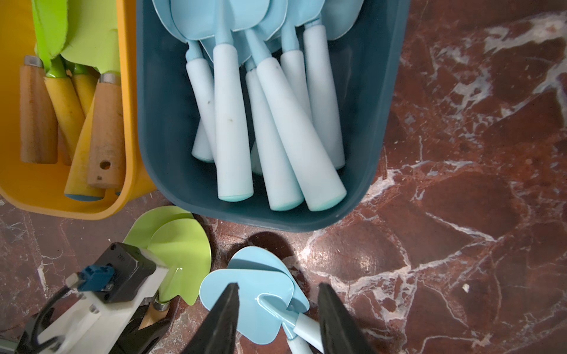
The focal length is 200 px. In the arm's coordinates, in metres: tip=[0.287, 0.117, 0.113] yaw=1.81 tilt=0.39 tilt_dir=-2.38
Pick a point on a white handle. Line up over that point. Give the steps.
White handle: at (317, 62)
Where the gripper would land: (300, 217)
Error right in the picture ≈ 0.013 m
Error up in the picture ≈ 0.122 m
Picture right, in the arm's axes = (cos(yaw), sin(yaw)) = (cos(1.81), sin(1.81)) = (-0.237, 0.972)
Picture up, in the arm's axes = (-sin(yaw), cos(yaw)) = (-0.972, -0.237)
Move = error right × picture right + error up × picture up = 0.013 × (-0.237, 0.972) + 0.122 × (-0.972, -0.237) = (-0.122, -0.016) m
New position = tip + move = (0.287, 0.117) + (-0.122, -0.016) = (0.165, 0.101) m
Length of the move = √((-0.122)² + (-0.016)²) = 0.123 m
Lined up to begin with (within 0.02 m)? 0.123 ≥ 0.02, so no
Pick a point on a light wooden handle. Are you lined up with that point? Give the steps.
Light wooden handle: at (107, 157)
Where the gripper would land: (300, 217)
Error right in the picture ≈ -0.149 m
Error up in the picture ≈ 0.056 m
Picture right, in the arm's axes = (cos(yaw), sin(yaw)) = (cos(1.81), sin(1.81)) = (-0.237, 0.972)
Picture up, in the arm's axes = (-sin(yaw), cos(yaw)) = (-0.972, -0.237)
Move = error right × picture right + error up × picture up = -0.149 × (-0.237, 0.972) + 0.056 × (-0.972, -0.237) = (-0.019, -0.158) m
New position = tip + move = (0.287, 0.117) + (-0.019, -0.158) = (0.268, -0.041) m
Length of the move = √((-0.019)² + (-0.158)²) = 0.159 m
Lined up (within 0.02 m)? 0.159 ≥ 0.02, so no
